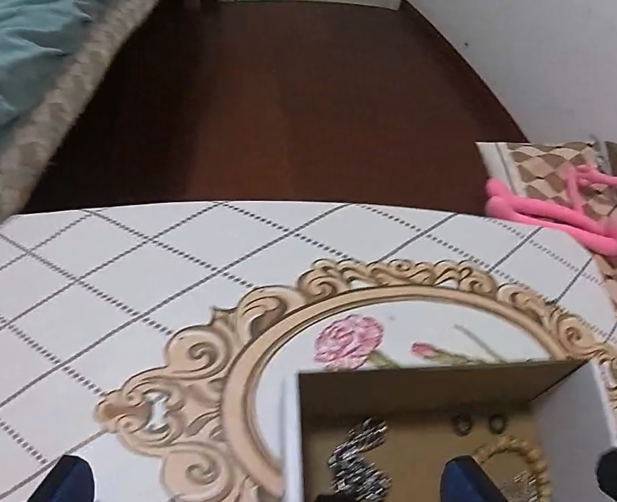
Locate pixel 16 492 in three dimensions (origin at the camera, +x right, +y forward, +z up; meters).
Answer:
(-0.174, 0.178, -0.137)

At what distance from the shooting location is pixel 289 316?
0.909 feet

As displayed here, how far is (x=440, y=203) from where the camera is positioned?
1.06 meters

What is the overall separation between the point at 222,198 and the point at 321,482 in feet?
2.76

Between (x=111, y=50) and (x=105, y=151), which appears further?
(x=105, y=151)

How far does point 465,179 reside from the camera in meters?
1.14

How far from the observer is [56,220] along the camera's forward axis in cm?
31.4

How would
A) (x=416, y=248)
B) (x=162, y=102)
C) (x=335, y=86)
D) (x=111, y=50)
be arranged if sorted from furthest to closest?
1. (x=335, y=86)
2. (x=162, y=102)
3. (x=111, y=50)
4. (x=416, y=248)

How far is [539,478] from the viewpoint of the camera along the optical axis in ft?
0.70

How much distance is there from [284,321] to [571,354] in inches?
8.99

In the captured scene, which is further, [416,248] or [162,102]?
[162,102]

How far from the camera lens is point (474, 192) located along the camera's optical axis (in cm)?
111.3

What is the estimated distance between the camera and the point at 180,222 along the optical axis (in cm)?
32.0

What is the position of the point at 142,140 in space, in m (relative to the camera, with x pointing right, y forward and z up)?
(-0.452, 1.104, 0.325)

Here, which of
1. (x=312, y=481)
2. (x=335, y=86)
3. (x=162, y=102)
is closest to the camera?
(x=312, y=481)

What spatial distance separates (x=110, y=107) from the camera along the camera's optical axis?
1.21 meters

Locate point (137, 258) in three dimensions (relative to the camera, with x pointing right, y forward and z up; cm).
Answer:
(-12.5, 29.5, -0.3)

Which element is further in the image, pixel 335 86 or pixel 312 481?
pixel 335 86

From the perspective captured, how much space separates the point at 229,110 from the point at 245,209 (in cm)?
99.4

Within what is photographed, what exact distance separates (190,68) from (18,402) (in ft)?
4.71

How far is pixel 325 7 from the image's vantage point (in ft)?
6.51

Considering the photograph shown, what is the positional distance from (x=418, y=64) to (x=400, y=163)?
2.461 feet

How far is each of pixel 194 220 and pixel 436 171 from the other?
3.133ft
